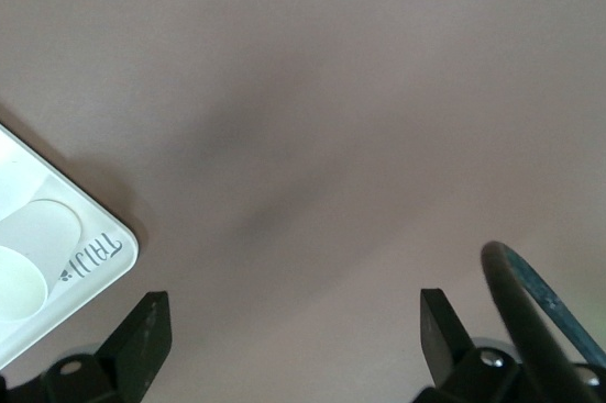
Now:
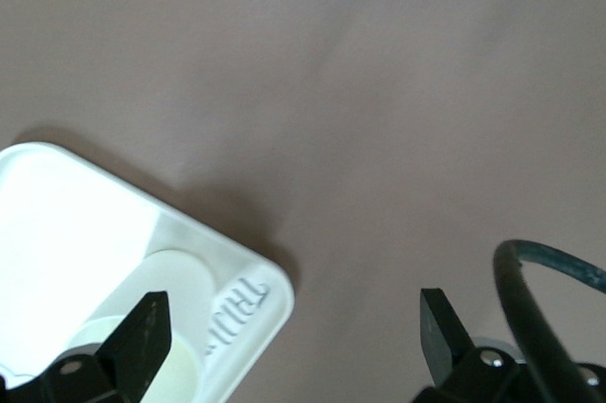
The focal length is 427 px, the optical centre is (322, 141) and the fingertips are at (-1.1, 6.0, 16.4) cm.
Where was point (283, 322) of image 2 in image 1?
[127, 270]
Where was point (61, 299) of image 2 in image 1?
out of view
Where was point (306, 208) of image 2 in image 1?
[162, 197]
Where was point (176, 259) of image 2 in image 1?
[56, 210]
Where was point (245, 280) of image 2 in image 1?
[106, 235]
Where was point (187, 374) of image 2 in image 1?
[37, 292]
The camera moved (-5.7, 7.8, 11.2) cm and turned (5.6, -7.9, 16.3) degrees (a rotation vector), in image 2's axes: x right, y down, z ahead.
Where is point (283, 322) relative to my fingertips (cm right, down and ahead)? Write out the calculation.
Match in image 1: (127, 270)
Lens distortion: small
Without the rotation = (127, 270) rotated by (-5.6, 7.9, -16.3) degrees = (236, 351)
Shift in x = 236 − 283 = -47 px
Pixels from centre = 236 − 322 = -86 px
Depth = (focal length × move right − pixels from centre × move ahead) ÷ shift = (427 × (-5.7) − (-86) × 11.2) ÷ (-47) = (-2433.9 − (-963.2)) ÷ (-47) = -1470.7 ÷ (-47) = 31.3 cm
Right of the camera = (x − centre x) × depth ÷ focal length = (283 − 322) × 31.3 ÷ 427 = -2.9 cm
Down from the camera = (y − centre y) × depth ÷ focal length = (322 − 141) × 31.3 ÷ 427 = 13.3 cm
Offset = (right, down, depth) − fingertips = (-2.9, 13.3, 31.3) − (-1.1, 6.0, 16.4) = (-1.8, 7.3, 14.9) cm
Would closing now pinch that exact spot? no
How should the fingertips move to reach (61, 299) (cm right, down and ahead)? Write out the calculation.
Match in image 1: out of view, so can't triangulate
Estimated depth ≈ 30.9 cm
Right of the camera ≈ -19.2 cm
Down from the camera ≈ 11.6 cm
Offset = (right, down, depth) − fingertips = (-19.2, 11.6, 30.9) − (-1.1, 6.0, 16.4) = (-18.1, 5.6, 14.5) cm
Would closing now pinch that exact spot? no
